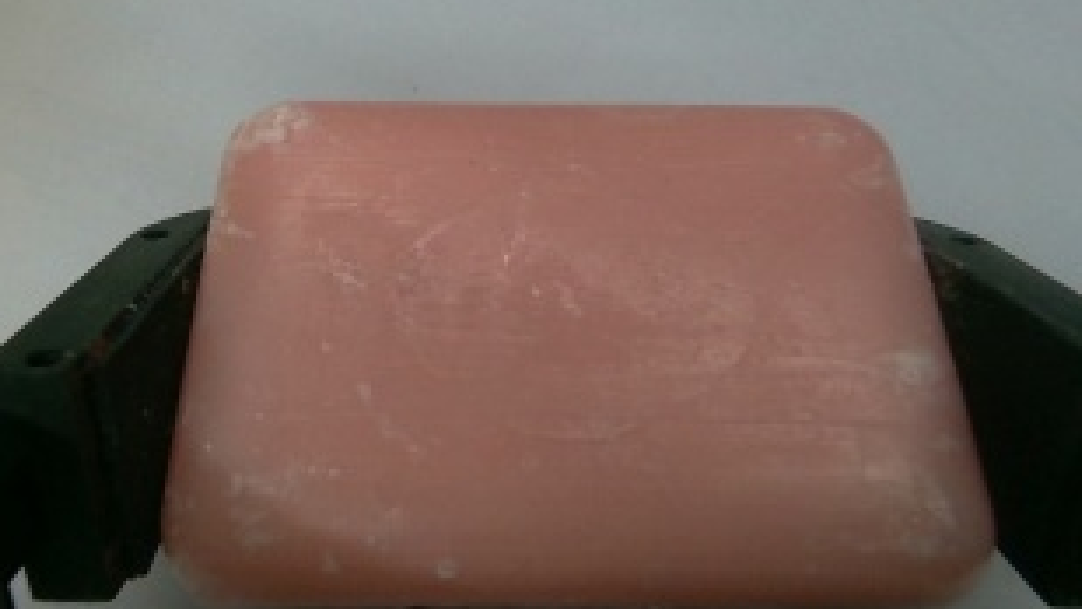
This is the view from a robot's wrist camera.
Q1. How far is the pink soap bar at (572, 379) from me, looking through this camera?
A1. 69 mm

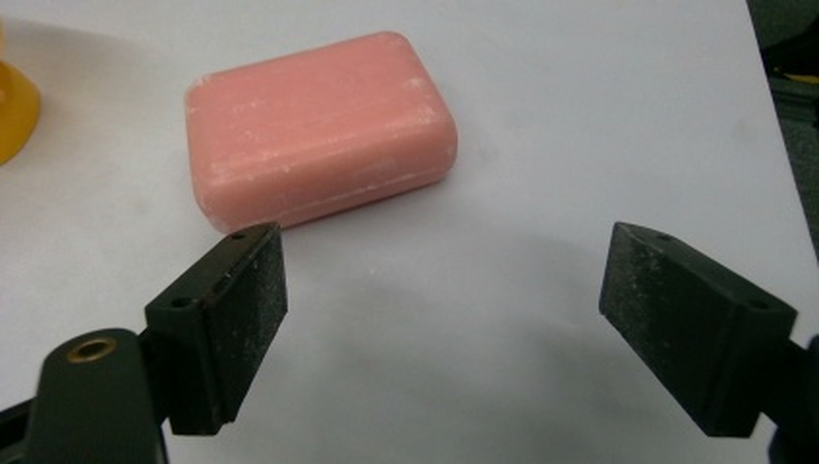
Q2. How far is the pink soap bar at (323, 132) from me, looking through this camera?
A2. 119 mm

